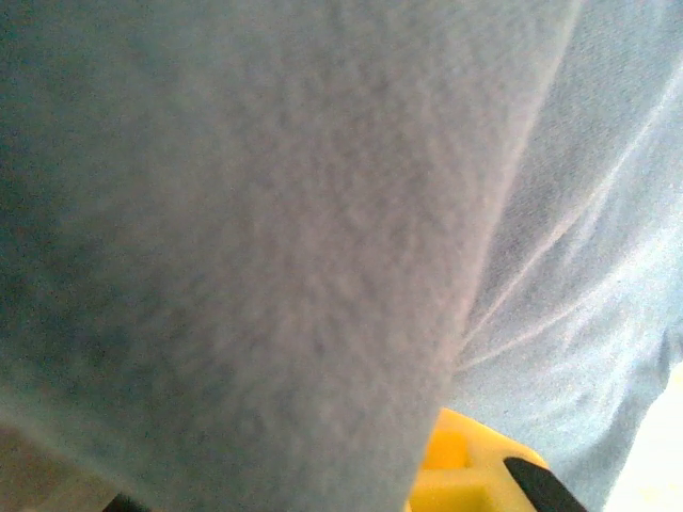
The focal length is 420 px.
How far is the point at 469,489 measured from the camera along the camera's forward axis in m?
0.058

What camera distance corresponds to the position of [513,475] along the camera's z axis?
0.058 m

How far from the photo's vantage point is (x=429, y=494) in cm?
5.7

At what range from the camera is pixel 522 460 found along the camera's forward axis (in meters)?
0.063
